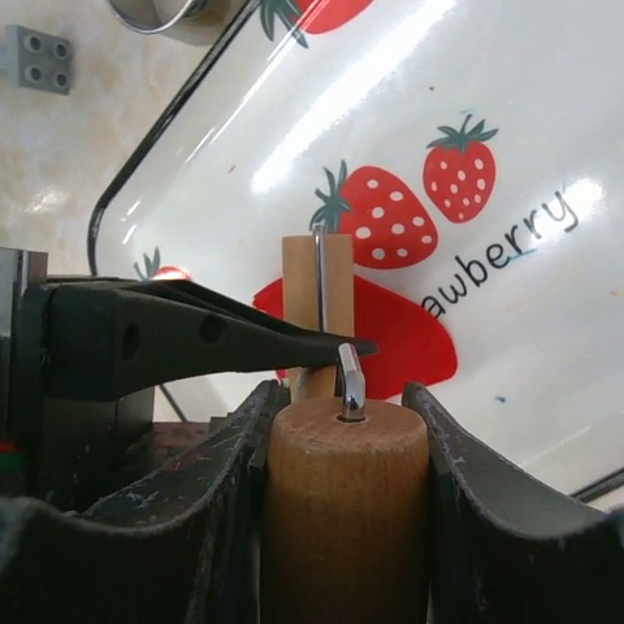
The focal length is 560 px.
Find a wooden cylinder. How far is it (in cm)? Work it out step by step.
Position in the image: (345, 512)
Edge pixels: (265, 510), (426, 512)
Size in the image = sqrt((426 - 265)**2 + (512 - 510)**2) = 161 px
Physical size ~ 2.8 cm
Depth = focal length * physical size / size in the image = 560 * 2.8 / 161 = 9.7 cm
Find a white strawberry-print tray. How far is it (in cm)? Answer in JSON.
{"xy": [605, 172], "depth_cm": 21.9}
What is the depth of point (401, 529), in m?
0.095
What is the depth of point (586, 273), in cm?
22.8
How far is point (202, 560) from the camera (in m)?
0.066
